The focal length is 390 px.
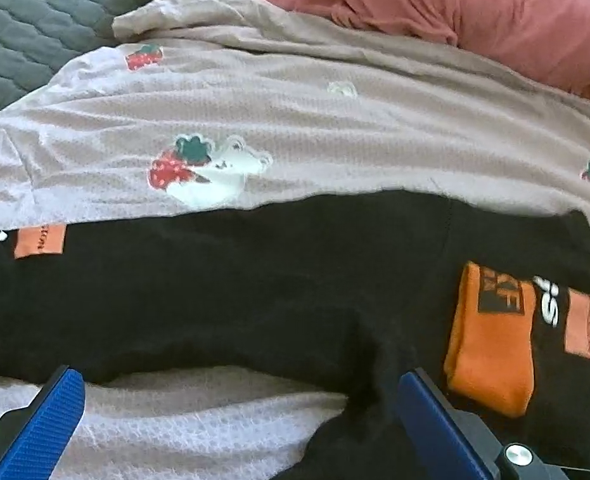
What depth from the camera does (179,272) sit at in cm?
22.2

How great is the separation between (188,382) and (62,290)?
10.5 centimetres

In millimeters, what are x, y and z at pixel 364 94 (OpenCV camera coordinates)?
(80, -159, 403)

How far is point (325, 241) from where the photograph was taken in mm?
242

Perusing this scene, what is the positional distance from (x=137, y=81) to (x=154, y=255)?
0.27 metres

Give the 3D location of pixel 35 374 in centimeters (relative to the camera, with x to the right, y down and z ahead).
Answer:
(-13.6, 7.1, 16.3)

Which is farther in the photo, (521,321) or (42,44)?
(42,44)

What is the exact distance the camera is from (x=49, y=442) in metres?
0.08

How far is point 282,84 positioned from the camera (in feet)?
1.33

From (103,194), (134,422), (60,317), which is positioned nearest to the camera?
(134,422)

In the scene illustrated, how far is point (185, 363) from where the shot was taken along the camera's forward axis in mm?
172

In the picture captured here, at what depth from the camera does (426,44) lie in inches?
16.63

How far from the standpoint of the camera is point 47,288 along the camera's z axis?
208 millimetres

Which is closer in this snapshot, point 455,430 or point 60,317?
point 455,430

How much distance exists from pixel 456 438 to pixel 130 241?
0.741 feet

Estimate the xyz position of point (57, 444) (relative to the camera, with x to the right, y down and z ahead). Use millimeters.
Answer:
(-63, 56, 81)

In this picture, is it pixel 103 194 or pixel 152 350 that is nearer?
pixel 152 350

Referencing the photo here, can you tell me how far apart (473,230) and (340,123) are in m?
0.16

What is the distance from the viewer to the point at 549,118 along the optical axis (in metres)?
0.38

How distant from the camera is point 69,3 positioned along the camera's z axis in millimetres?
453

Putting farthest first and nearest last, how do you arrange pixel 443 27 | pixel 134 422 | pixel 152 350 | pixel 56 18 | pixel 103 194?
pixel 56 18 > pixel 443 27 > pixel 103 194 > pixel 152 350 > pixel 134 422

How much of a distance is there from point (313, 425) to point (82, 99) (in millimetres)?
387

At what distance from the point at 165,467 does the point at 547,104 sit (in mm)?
519
